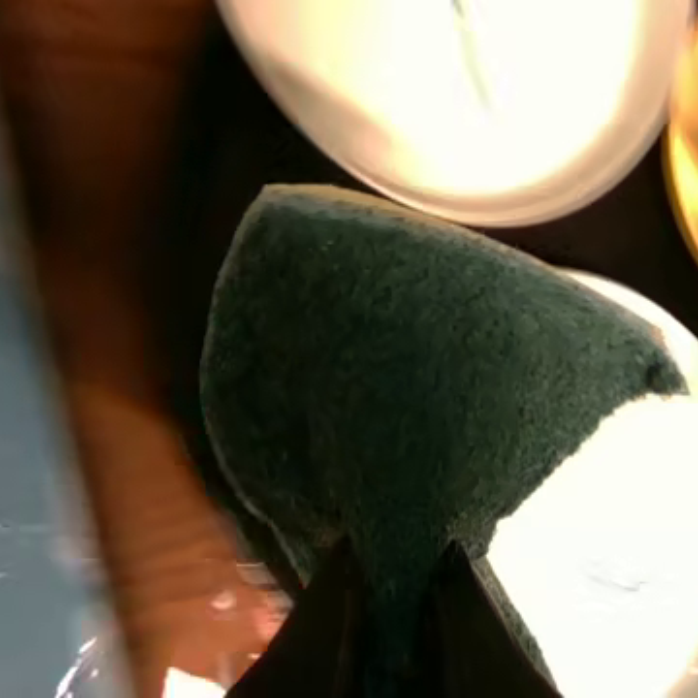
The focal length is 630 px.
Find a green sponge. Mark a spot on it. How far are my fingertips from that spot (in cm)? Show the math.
Where the fingertips would meet: pixel (390, 573), depth ≈ 9.5 cm
Green sponge: pixel (419, 367), depth ≈ 8.5 cm
Forward = object depth - fingertip depth = 8.5 - 9.5 = -1.0 cm
Right of the fingertips ≈ 0.4 cm
Down from the fingertips ≈ -3.1 cm
Total distance = √(forward² + right² + down²) = √((-1.0)² + 0.4² + (-3.1)²) = 3.3 cm
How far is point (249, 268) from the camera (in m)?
0.089
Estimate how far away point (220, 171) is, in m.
0.205
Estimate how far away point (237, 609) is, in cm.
20.3
